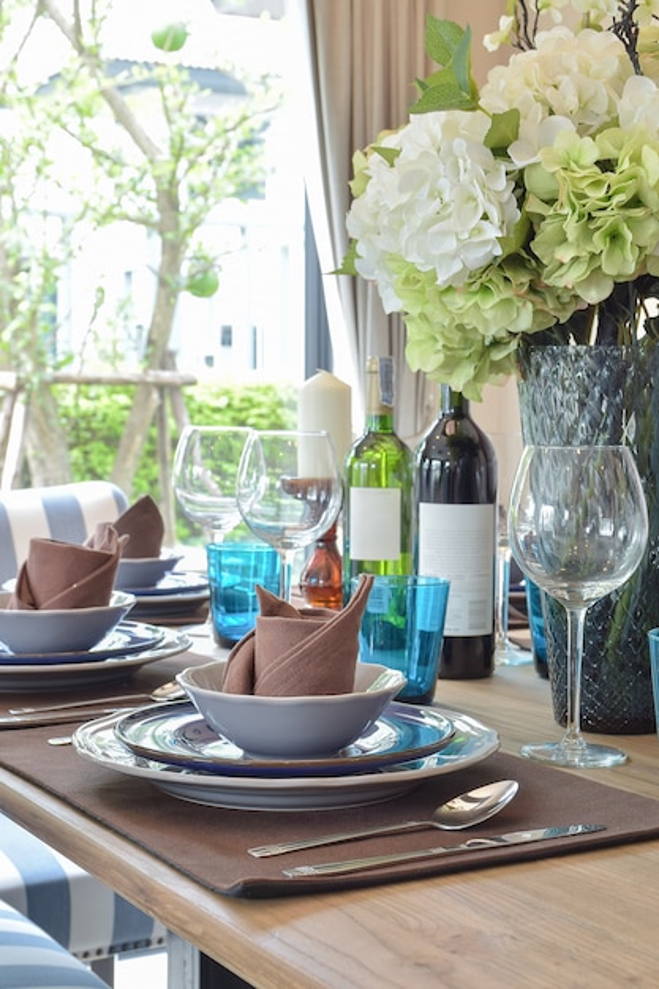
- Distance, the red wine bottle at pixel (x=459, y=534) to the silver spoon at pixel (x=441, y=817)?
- 0.58 meters
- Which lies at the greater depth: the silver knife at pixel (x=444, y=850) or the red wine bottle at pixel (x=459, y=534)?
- The red wine bottle
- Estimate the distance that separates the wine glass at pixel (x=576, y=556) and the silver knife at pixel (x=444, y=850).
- 0.30 meters
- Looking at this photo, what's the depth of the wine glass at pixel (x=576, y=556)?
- 1.55 meters
